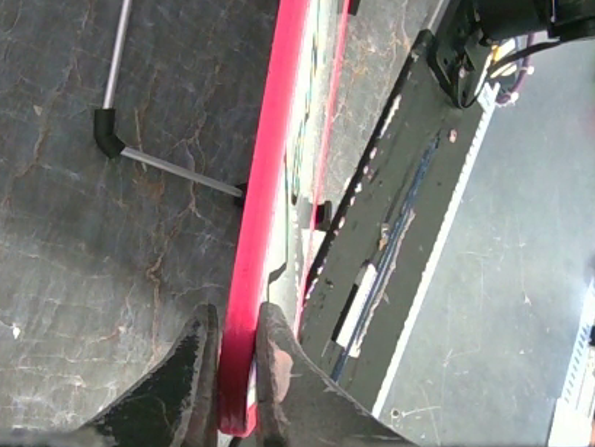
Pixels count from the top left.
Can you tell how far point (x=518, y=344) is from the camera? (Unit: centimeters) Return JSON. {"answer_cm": 69.3}
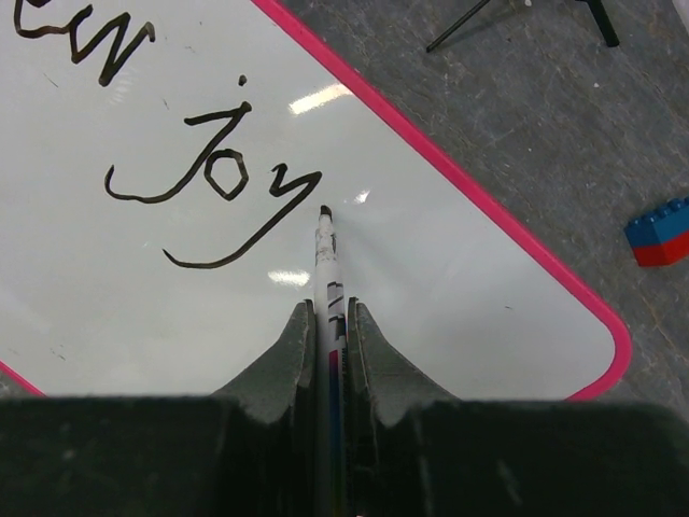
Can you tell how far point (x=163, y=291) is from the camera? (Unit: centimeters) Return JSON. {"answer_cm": 23.0}
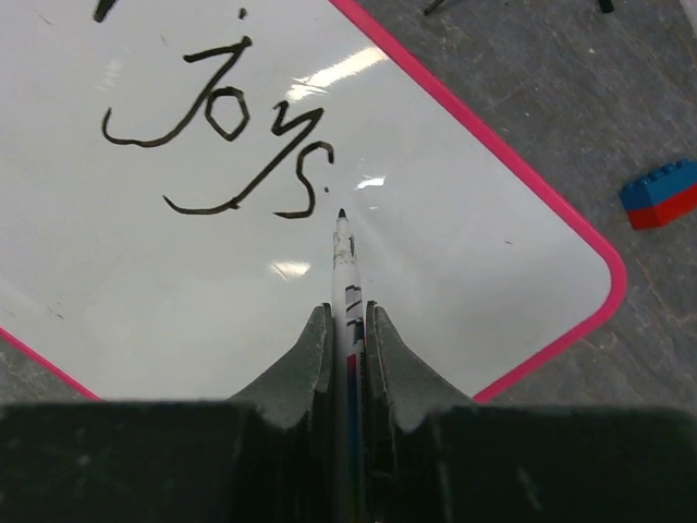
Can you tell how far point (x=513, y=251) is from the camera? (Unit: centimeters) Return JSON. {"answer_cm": 19.7}
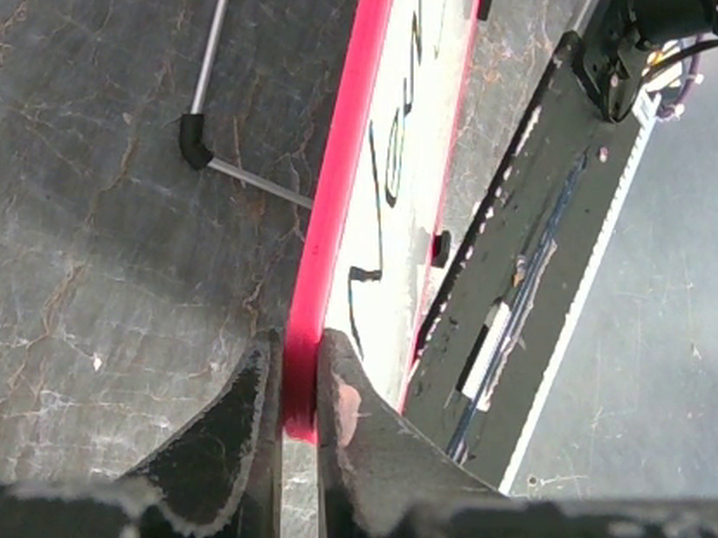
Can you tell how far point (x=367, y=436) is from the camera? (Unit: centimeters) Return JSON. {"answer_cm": 9.3}
